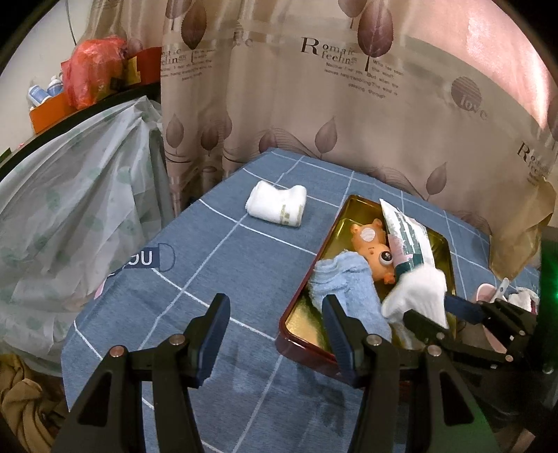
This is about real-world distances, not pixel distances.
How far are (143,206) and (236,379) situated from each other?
0.62 meters

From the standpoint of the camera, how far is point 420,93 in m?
0.27

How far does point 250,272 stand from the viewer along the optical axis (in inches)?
9.68

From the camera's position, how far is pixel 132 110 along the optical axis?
1.402 ft

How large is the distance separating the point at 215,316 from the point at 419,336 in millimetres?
145

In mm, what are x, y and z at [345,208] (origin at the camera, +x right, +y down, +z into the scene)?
(97, -44, 282)

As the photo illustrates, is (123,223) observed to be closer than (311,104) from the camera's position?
No

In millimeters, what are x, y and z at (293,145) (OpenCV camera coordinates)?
(46, -233, 488)

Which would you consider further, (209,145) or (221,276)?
(209,145)

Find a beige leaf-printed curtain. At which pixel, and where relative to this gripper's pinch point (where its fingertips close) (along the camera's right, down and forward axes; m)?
(349, 115), offset (0.157, -0.298, 0.248)

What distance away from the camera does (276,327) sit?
0.20 metres

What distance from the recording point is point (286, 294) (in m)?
0.23

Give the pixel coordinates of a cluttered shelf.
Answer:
(87, 105)

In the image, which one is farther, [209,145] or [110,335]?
[209,145]

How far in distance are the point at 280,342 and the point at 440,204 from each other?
50.2 cm

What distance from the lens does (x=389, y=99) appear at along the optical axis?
313 mm

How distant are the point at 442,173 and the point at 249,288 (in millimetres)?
479

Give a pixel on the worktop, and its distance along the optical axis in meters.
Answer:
(209, 265), 0.245 meters

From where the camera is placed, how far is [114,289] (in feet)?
0.63

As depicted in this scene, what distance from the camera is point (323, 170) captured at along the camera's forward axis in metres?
0.44
